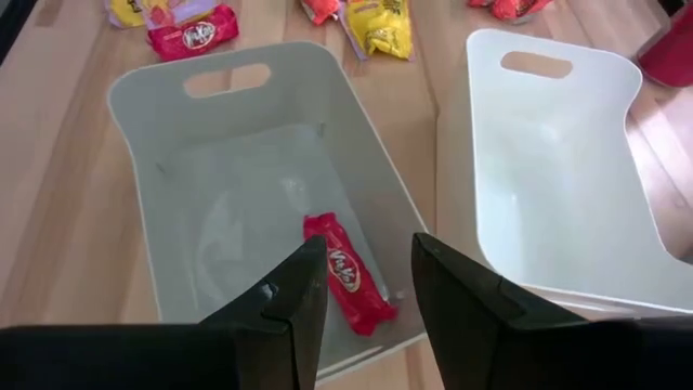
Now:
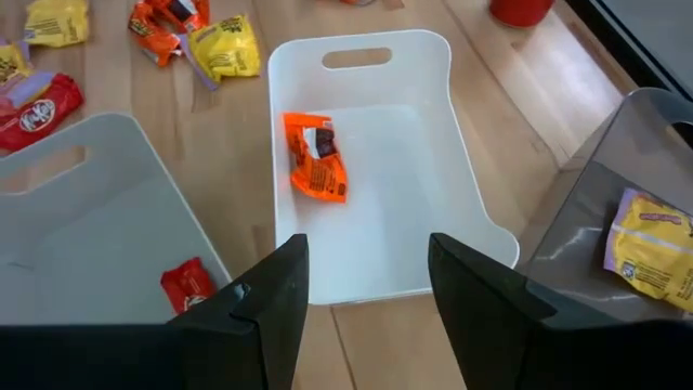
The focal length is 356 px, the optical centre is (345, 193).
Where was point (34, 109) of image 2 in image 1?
[197, 29]
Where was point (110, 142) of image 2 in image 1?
[291, 73]
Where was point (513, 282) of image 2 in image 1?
on the gripper
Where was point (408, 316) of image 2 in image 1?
hidden
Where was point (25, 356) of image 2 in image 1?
on the gripper
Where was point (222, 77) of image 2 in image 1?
[375, 50]
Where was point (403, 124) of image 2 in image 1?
[547, 143]
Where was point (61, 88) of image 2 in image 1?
[223, 16]
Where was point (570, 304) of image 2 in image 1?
on the gripper
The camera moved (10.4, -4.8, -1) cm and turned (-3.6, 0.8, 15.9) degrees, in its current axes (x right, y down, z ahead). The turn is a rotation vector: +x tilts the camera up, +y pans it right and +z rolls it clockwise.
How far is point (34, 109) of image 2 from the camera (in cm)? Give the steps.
In image 1: (197, 29)
Lens distortion: small
Corrected for the turn = (197, 29) rotated by (3.6, -0.8, -15.9) degrees = (143, 50)
Disparity in x = 143 - 34 = 109 px
Pixels from centre = 143 - 345 = -202 px
Depth = (focal length * move right - pixels from centre * move ahead) / disparity = (356 * 10.4 - (-202) * (-1)) / 109 = (3702.4 - 202) / 109 = 3500.4 / 109 = 32.1 cm
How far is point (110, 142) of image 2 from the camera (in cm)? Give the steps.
In image 1: (291, 73)
Lens distortion: small
Corrected for the turn = (291, 73) rotated by (3.6, -0.8, -15.9) degrees = (250, 68)
Disparity in x = 250 - 110 = 140 px
Pixels from centre = 250 - 345 = -95 px
Depth = (focal length * move right - pixels from centre * move ahead) / disparity = (356 * 10.4 - (-95) * (-1)) / 140 = (3702.4 - 95) / 140 = 3607.4 / 140 = 25.8 cm
